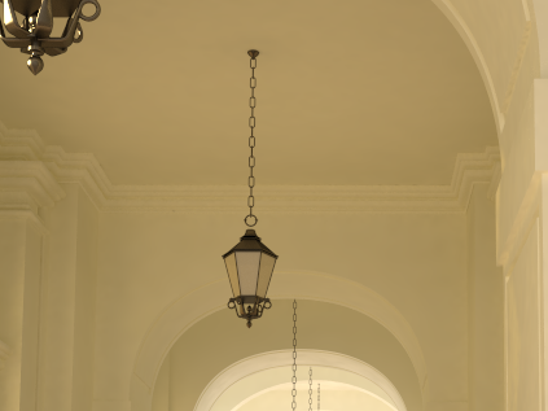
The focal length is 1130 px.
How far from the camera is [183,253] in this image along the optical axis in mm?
14109

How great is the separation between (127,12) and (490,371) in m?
5.30

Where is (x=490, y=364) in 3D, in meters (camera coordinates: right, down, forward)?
(2.38, 1.71, 12.36)

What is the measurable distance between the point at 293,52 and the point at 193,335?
8346mm

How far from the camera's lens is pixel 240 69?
11.3 meters

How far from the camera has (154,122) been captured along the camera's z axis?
1247cm

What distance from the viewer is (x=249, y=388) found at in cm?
2333

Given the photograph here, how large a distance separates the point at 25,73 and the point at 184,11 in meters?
2.04

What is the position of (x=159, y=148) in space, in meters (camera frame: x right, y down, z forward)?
(-1.25, -0.59, 13.13)

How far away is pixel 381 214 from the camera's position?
46.2 feet

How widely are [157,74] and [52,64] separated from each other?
3.16ft

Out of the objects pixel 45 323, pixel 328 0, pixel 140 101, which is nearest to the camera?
pixel 328 0

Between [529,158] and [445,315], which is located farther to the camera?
[445,315]

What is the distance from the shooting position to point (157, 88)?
11.7 metres

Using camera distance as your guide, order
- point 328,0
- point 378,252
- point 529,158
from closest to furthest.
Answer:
point 529,158 → point 328,0 → point 378,252

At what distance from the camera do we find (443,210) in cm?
1401

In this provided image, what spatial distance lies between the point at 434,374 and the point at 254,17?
5076 mm

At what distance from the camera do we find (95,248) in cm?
1408

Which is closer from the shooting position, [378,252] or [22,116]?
[22,116]

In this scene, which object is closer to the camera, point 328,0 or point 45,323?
point 328,0

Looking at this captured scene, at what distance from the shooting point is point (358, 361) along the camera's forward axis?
59.8ft

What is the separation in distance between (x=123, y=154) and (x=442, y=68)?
13.2 feet

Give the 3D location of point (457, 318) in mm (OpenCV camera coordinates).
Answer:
(2200, 1314, 13589)
